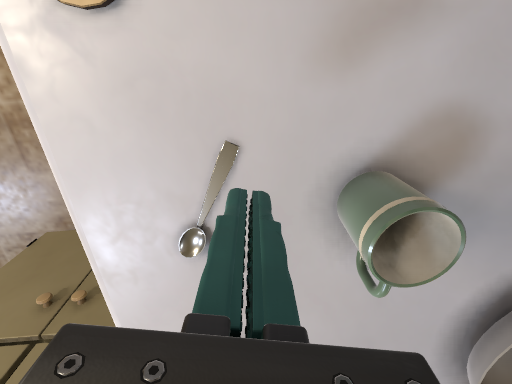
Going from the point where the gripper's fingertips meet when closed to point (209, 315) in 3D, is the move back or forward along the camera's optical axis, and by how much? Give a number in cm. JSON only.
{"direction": "back", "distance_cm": 9.6}

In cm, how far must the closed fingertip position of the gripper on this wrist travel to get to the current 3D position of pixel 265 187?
12.3

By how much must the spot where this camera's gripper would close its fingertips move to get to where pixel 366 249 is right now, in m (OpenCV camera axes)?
(0.097, 0.042, 0.051)

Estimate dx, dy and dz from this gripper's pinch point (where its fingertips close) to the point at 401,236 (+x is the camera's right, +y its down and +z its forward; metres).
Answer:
(0.159, 0.041, 0.111)

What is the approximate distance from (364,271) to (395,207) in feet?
0.349

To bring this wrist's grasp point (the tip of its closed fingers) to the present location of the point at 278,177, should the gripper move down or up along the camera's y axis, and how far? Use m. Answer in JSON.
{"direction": "up", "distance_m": 0.022}

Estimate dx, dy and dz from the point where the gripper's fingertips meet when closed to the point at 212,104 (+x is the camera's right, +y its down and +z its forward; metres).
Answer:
(-0.037, -0.090, 0.085)

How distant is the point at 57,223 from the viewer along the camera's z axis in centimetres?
132.1

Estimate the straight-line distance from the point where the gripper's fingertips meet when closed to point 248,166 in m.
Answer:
0.116

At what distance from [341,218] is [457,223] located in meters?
0.102

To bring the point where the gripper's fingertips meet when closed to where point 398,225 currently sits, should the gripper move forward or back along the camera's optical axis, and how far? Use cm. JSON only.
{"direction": "forward", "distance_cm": 12.3}

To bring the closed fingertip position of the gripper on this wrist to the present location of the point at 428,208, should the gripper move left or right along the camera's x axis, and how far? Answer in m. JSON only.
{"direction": "right", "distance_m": 0.136}

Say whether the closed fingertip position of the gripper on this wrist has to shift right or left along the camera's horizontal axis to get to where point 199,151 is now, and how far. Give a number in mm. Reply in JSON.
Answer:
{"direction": "left", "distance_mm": 53}

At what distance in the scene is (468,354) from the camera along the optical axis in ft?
1.369

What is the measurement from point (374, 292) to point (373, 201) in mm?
94

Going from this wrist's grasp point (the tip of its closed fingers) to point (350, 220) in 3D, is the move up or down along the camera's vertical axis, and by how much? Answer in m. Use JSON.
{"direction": "down", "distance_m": 0.021}

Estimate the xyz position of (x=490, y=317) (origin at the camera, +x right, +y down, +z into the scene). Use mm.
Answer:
(342, 183, 385)

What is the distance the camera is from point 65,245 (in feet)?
3.607

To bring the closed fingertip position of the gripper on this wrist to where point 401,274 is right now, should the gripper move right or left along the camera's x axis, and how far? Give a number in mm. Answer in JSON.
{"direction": "right", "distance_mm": 138}

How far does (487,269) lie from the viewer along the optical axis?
1.141 feet
